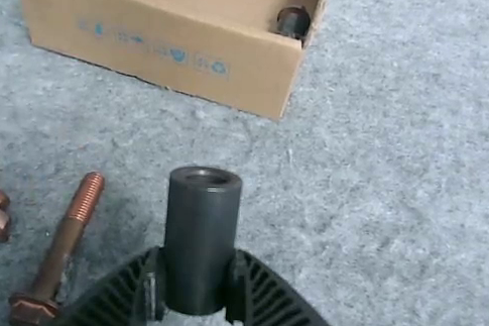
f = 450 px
- width of the sleeve (inches): 0.7
- the sleeve range from camera (inches): 4.3
- longest extent of the sleeve (inches): 1.5
